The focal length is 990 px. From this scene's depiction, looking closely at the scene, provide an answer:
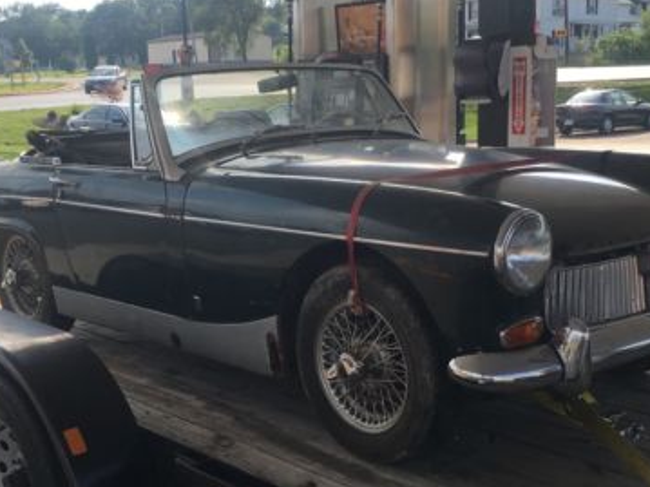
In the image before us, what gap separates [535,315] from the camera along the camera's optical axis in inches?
118

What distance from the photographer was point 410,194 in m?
3.13

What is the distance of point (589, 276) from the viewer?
320cm

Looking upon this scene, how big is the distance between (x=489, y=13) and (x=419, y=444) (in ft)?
17.0

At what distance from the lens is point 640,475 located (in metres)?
2.62

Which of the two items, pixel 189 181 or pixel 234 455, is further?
pixel 189 181

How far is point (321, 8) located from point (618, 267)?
9.46m

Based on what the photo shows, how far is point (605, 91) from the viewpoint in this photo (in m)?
27.5

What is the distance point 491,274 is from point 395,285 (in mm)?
348

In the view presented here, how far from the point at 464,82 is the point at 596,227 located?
14.6 feet

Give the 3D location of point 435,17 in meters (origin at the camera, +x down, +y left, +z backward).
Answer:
(-2.51, -1.23, -11.07)

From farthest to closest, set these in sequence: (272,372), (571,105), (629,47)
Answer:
1. (629,47)
2. (571,105)
3. (272,372)

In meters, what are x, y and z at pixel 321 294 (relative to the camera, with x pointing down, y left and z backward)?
(0.17, 0.01, -3.30)

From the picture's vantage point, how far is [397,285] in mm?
3094

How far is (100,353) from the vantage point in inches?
176

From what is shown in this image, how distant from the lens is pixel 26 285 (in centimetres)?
514

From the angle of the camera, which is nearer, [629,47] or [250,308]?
[250,308]

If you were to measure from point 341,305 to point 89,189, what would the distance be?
5.60 feet

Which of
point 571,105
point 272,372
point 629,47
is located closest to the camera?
point 272,372

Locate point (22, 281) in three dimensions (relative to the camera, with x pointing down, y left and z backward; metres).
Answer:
(0.20, 1.59, -5.16)

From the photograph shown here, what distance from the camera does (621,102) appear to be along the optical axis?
27.3m

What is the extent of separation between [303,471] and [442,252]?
31.8 inches

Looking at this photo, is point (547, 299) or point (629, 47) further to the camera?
point (629, 47)
